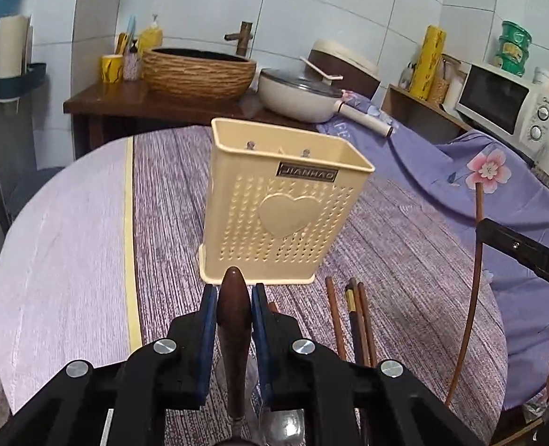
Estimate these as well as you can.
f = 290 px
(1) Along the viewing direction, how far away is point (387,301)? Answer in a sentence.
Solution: It's roughly 34.1 centimeters from the lens.
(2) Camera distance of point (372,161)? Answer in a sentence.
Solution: I'd estimate 85.4 centimeters.
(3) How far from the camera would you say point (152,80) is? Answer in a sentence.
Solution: I'd say 74.4 centimeters.
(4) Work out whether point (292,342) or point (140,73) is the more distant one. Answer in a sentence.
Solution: It's point (140,73).
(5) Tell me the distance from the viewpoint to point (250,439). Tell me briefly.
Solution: 17.8 centimeters.
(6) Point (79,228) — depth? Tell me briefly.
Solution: About 29.3 centimeters.
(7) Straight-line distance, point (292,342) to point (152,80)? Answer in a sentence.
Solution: It comes to 89.2 centimeters.
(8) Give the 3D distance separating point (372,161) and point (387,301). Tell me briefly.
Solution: 61.0 centimeters or so.
